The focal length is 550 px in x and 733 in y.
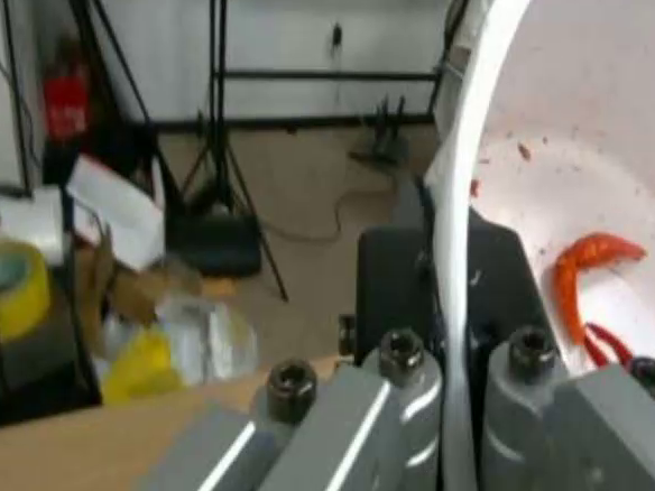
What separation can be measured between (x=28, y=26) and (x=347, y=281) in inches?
51.13

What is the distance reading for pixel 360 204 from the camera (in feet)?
8.73

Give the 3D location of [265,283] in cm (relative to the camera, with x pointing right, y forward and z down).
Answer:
(-23.5, 216.6, 10.7)

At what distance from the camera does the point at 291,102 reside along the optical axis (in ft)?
9.75

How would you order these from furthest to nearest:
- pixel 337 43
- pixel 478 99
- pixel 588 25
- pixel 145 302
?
pixel 337 43, pixel 145 302, pixel 588 25, pixel 478 99

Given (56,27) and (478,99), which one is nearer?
(478,99)

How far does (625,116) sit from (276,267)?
2.06 metres

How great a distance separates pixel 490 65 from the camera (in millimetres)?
122

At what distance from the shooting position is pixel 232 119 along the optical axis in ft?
9.49

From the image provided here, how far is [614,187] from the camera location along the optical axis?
0.716ft

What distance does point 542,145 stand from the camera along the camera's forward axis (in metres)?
0.21

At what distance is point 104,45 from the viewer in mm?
2505

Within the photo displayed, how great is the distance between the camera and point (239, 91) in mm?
2849

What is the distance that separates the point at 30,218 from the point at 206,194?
1229mm

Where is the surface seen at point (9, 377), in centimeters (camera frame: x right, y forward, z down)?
(-44.2, 80.9, 13.7)

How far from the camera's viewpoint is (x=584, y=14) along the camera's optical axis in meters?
0.18

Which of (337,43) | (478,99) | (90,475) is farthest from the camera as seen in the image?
(337,43)

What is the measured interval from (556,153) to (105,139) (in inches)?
92.61

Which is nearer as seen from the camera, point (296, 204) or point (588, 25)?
point (588, 25)

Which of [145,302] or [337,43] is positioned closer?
[145,302]

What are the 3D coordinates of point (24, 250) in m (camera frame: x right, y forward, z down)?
(-0.466, 0.888, 0.005)

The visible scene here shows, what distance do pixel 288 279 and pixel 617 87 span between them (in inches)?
79.33

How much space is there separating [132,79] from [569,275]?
2.50 m
